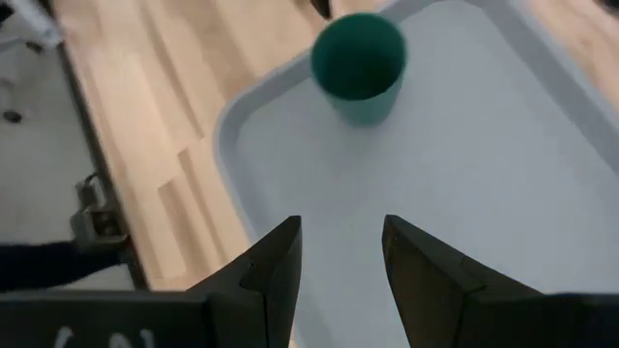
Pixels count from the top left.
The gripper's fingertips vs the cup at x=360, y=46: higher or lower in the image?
lower

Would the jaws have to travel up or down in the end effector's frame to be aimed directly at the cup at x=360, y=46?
up

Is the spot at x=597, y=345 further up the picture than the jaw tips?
no

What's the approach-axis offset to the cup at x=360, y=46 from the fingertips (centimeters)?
approx. 22.3cm

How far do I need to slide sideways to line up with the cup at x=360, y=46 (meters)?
right by 0.032m

